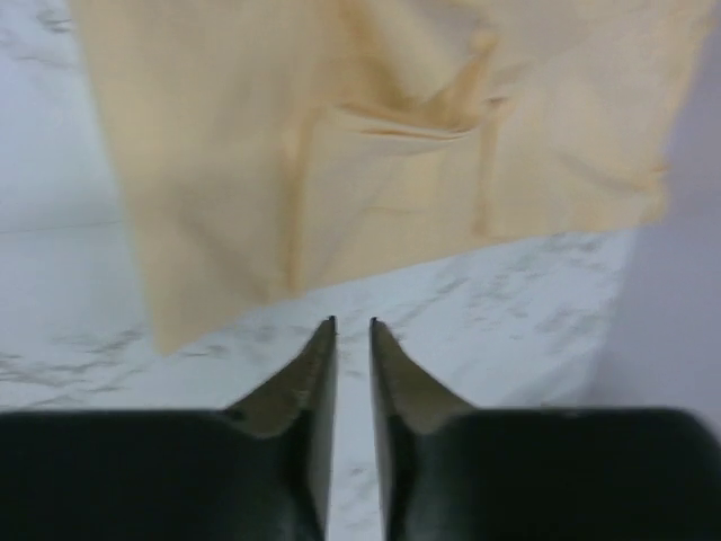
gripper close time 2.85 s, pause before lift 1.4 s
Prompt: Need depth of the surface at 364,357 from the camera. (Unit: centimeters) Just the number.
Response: 32.6

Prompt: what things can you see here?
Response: a pale yellow cloth, a white and grey marbled surface, black gripper fingers

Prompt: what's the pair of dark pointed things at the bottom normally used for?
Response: they're used for gripping and picking things up.

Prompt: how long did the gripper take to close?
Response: 2.85 s

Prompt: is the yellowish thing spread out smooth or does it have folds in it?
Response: it has some folds and creases in it.

